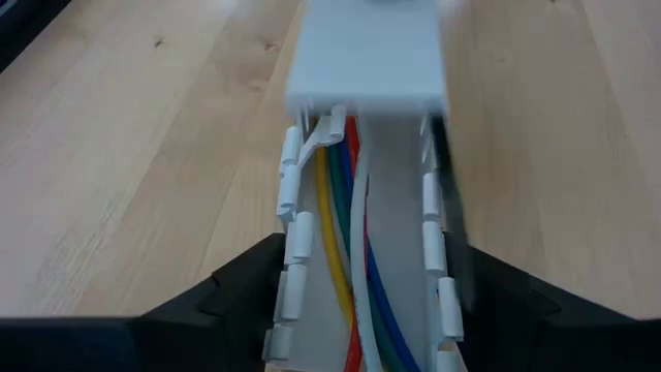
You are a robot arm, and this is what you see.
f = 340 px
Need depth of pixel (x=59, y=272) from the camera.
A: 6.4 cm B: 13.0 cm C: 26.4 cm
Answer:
B: 13.0 cm
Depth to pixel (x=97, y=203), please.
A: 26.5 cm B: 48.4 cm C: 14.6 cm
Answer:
C: 14.6 cm
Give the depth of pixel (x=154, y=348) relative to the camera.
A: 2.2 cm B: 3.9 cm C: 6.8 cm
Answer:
B: 3.9 cm
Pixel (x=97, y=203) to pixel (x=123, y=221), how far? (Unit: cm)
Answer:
1.8 cm
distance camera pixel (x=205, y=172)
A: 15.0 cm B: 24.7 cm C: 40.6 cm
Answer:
A: 15.0 cm
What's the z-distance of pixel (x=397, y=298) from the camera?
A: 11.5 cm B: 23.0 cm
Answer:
A: 11.5 cm
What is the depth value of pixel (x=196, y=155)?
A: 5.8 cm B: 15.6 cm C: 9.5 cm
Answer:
B: 15.6 cm
